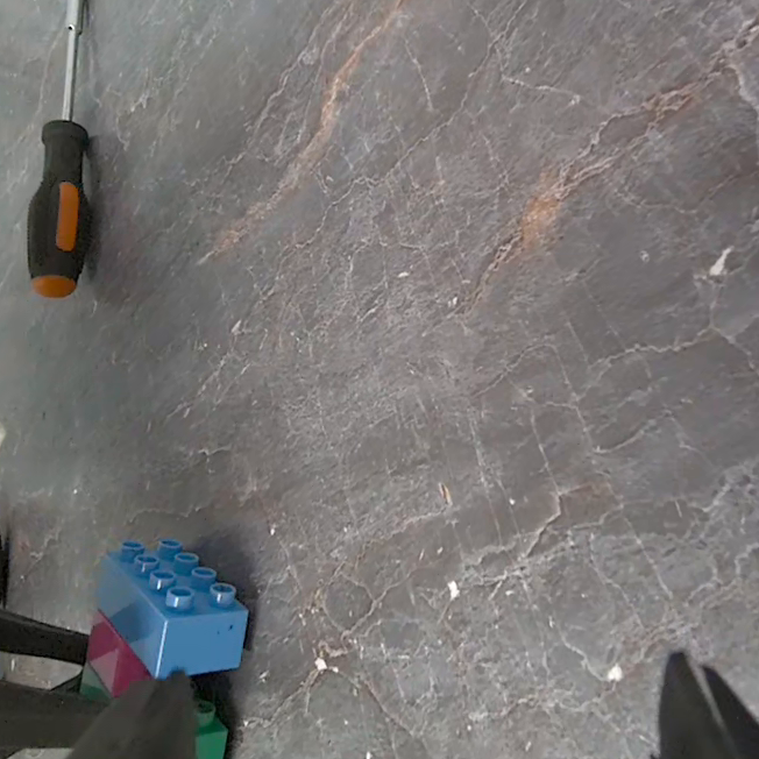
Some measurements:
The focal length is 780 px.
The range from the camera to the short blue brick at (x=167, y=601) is 0.280 metres.
